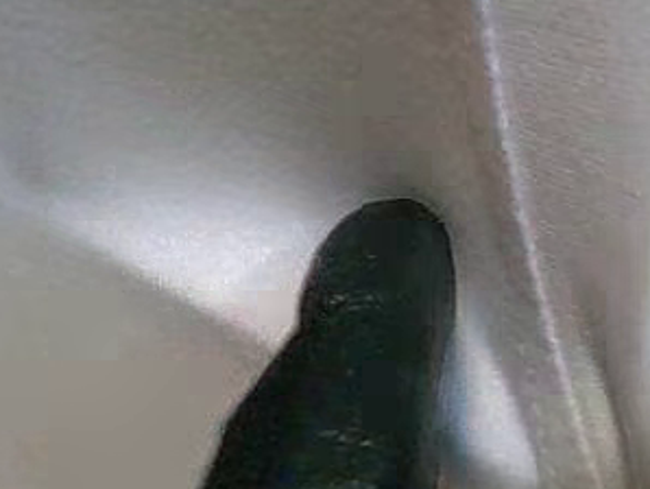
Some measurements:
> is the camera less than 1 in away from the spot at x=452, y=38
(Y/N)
N.
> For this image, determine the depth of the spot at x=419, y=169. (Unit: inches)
About 3.3 in.
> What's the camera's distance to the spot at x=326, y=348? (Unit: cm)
About 6.6 cm.
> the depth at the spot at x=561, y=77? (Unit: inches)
About 2.6 in.
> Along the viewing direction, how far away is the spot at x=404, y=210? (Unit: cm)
About 8.1 cm.
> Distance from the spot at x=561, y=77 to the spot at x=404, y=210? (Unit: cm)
About 2.1 cm.
